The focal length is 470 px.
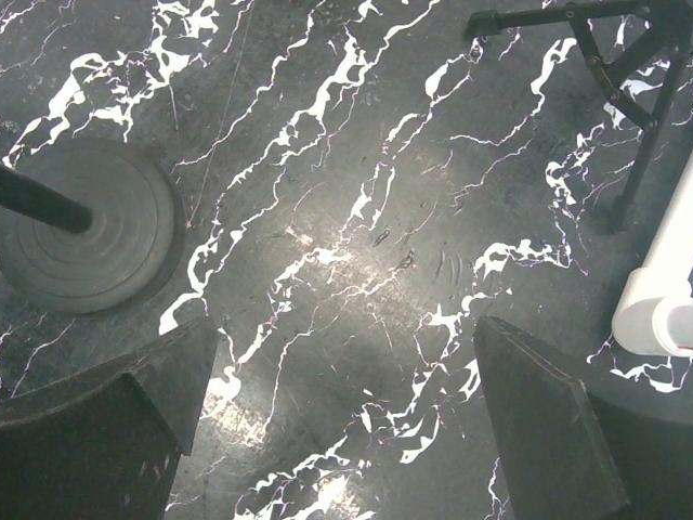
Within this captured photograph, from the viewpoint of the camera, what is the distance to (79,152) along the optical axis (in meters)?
0.28

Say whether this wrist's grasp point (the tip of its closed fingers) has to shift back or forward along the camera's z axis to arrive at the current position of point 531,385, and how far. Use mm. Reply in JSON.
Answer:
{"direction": "back", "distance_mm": 47}

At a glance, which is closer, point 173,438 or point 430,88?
point 173,438

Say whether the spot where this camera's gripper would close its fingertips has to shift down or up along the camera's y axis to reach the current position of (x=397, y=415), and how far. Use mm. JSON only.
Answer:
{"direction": "down", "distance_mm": 73}

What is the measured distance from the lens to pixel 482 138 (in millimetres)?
311

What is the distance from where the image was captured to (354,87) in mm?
311

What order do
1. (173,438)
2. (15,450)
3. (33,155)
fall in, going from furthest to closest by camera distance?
(33,155), (173,438), (15,450)

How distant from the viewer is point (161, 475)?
10.6 cm

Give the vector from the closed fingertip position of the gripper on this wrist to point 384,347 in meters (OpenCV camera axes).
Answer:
(0.024, 0.033, 0.138)

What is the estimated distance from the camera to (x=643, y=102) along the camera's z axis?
1.056ft

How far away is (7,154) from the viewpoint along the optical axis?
11.49 inches

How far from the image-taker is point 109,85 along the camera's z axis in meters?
0.30

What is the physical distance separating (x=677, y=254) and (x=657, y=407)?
0.26 meters

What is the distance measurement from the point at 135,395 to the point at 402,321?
0.21 metres

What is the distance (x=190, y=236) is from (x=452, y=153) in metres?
0.18

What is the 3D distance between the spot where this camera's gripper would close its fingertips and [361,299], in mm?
142

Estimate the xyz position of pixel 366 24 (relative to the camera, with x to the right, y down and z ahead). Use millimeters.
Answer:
(14, -160, 319)

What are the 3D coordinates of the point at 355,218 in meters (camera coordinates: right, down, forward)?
(0.006, -0.026, 0.298)

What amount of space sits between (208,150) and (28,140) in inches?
4.40

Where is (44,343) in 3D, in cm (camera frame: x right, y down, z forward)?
(-17.8, 5.0, 27.6)

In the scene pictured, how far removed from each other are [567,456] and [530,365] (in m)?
0.02

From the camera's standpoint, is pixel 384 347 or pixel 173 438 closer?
pixel 173 438

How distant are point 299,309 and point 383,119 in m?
0.14

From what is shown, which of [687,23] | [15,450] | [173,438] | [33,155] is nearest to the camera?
[15,450]

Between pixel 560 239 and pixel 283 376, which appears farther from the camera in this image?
pixel 560 239

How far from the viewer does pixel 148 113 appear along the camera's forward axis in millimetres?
301

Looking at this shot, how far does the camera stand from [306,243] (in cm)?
29.4
